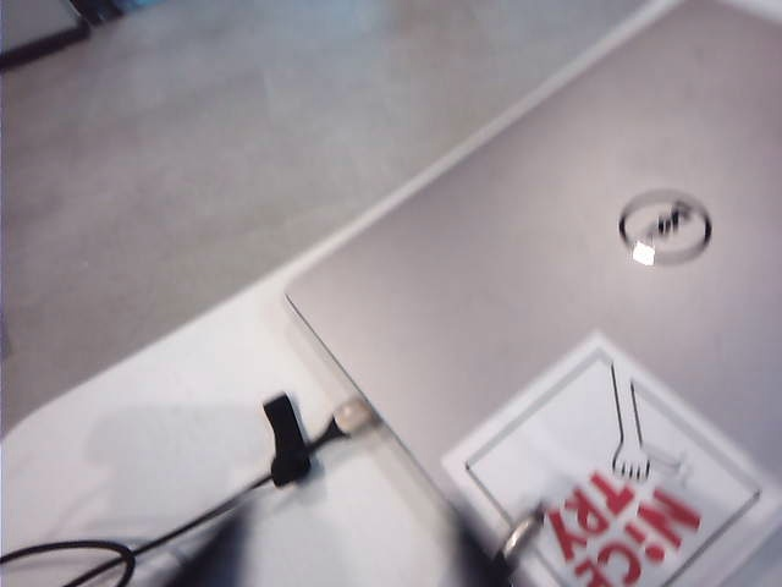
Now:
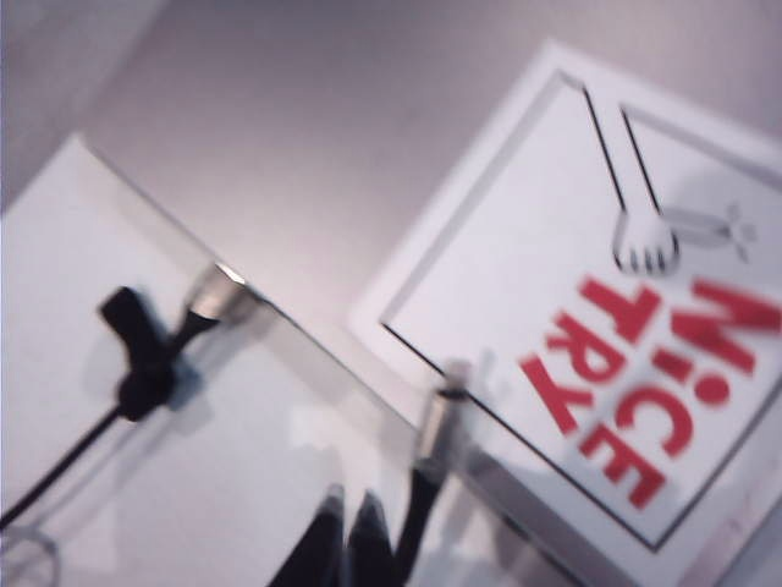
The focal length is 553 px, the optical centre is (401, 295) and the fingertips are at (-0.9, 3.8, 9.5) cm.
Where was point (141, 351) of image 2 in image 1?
[287, 441]
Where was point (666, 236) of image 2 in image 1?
[644, 460]
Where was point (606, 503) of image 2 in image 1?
out of view
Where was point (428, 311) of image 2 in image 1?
[496, 466]
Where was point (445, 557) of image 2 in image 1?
out of view
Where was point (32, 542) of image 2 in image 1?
[171, 555]
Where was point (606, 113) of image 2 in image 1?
[622, 382]
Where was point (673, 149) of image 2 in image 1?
[655, 413]
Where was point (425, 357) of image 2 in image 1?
[490, 494]
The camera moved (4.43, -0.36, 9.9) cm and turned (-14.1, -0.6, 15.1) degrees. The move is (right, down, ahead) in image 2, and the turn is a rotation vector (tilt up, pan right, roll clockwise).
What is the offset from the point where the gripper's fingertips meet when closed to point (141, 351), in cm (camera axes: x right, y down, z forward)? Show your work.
Same point in image 1: (287, 441)
Lens distortion: small
With the camera's turn undone = (287, 441) rotated by (14.1, 0.6, -15.1) degrees = (320, 326)
Parallax in x = 320 - 141 = 179 px
Pixels from centre = 320 - 401 = -81 px
Depth = (focal length * move right - pixels from centre * move ahead) / parallax = (553 * 4.43 - (-81) * 9.9) / 179 = (2449.79 - (-801.9)) / 179 = 3251.69 / 179 = 18.2 cm
Right of the camera = (x - centre x) * depth / focal length = (141 - 401) * 18.2 / 553 = -8.6 cm
Down from the camera = (y - centre y) * depth / focal length = (351 - 295) * 18.2 / 553 = 1.8 cm
From the fingertips = (right, down, depth) - fingertips = (-8.6, 1.8, 18.2) - (-0.9, 3.8, 9.5) = (-7.7, -2.0, 8.7) cm
Between the fingers? no
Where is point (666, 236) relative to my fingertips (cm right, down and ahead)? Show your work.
Same point in image 1: (644, 460)
Lens distortion: small
With the camera's turn undone = (644, 460) rotated by (14.1, 0.6, -15.1) degrees = (660, 254)
Parallax in y = 254 - 236 = 18 px
Pixels from centre = 254 - 295 = -41 px
Depth = (focal length * move down - pixels from centre * move ahead) / parallax = (553 * (-0.36) - (-41) * 9.9) / 18 = (-199.08 - (-405.9)) / 18 = 206.82 / 18 = 11.5 cm
Right of the camera = (x - centre x) * depth / focal length = (666 - 401) * 11.5 / 553 = 5.5 cm
Down from the camera = (y - centre y) * depth / focal length = (236 - 295) * 11.5 / 553 = -1.2 cm
From the fingertips = (right, down, depth) - fingertips = (5.5, -1.2, 11.5) - (-0.9, 3.8, 9.5) = (6.4, -5.0, 2.0) cm
Between the fingers? no
